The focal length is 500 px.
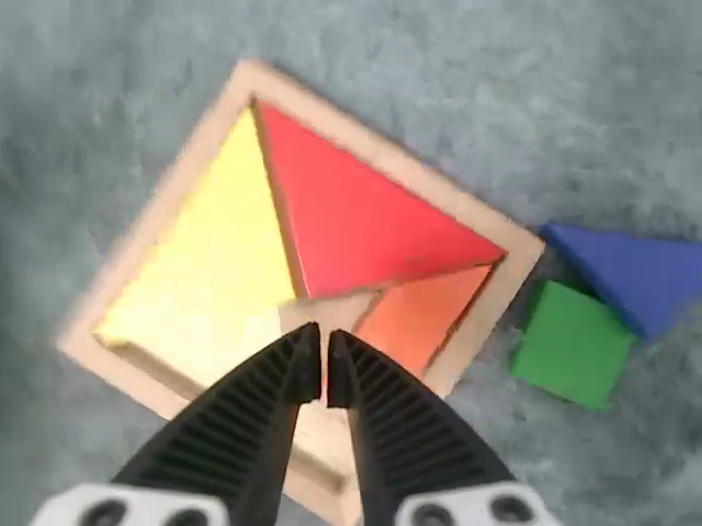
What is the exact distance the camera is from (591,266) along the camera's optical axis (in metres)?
0.166

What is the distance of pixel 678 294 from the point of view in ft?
0.541

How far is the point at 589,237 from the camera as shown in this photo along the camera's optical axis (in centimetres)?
16.9

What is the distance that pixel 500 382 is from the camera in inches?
7.11

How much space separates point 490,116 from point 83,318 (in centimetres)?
16.0

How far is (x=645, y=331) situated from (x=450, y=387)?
0.216ft

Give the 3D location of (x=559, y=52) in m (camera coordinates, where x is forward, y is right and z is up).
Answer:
(0.175, 0.075, 0.072)

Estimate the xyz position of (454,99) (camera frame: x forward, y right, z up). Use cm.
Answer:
(17.7, 3.9, 5.6)

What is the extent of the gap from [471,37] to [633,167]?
2.86 inches

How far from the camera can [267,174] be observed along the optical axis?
0.172 m

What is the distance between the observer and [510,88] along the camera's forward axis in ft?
0.578

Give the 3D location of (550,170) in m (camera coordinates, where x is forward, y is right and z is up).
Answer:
(0.176, 0.072, 0.030)

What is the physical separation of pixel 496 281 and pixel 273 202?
0.081 meters

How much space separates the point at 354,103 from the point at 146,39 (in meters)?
0.080

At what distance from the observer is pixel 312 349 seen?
0.116 metres

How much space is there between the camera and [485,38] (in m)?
0.176

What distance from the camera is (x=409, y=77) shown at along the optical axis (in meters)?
0.178

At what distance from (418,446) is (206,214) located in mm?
117
